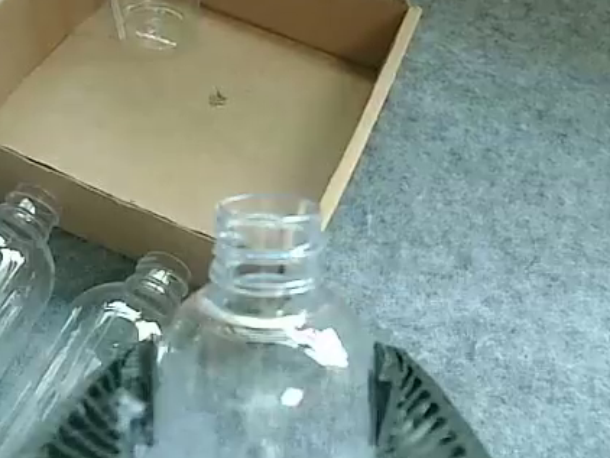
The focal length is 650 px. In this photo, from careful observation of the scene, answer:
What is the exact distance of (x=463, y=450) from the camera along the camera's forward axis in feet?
0.308

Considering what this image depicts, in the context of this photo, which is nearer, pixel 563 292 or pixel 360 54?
pixel 563 292

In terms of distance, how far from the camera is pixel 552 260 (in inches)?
10.87

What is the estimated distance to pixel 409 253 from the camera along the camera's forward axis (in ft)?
0.869

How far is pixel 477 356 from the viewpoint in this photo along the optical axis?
0.243 meters

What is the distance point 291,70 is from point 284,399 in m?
0.228

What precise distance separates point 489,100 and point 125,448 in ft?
0.908

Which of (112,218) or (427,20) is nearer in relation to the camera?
(112,218)

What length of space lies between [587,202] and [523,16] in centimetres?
13.2

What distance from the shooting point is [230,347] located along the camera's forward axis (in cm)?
11.0

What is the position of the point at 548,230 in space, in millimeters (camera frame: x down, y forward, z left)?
(1, 286, -105)

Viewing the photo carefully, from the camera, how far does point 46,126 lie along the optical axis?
0.266 m

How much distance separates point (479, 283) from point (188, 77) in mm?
157

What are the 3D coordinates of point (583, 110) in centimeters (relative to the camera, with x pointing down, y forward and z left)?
(-6.0, 33.7, -14.1)

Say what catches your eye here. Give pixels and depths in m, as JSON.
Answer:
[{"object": "uncapped bottle", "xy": [253, 425], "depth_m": 0.110}]

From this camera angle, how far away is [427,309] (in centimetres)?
25.1

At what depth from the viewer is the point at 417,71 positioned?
1.087ft

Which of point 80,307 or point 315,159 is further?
point 315,159
